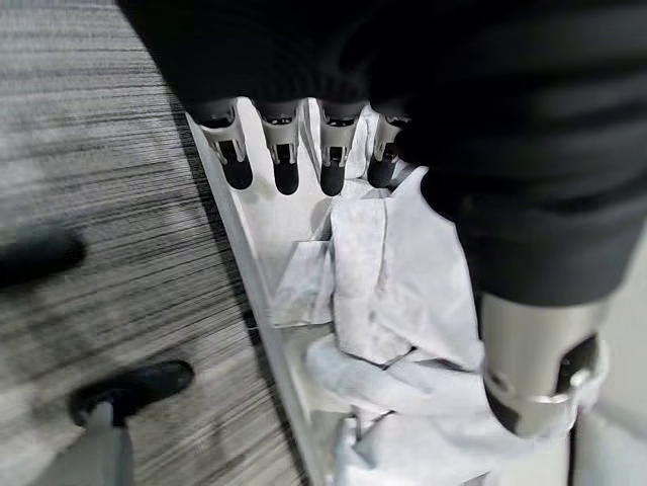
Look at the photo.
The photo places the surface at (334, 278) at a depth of 0.310 metres.
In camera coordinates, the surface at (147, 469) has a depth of 0.577 metres.
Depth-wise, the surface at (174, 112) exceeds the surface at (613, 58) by 0.561 metres.
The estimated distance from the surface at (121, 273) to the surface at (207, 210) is 0.187 metres.
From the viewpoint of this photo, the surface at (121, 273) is 0.553 metres away.
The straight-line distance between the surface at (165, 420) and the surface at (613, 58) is 0.723 metres.
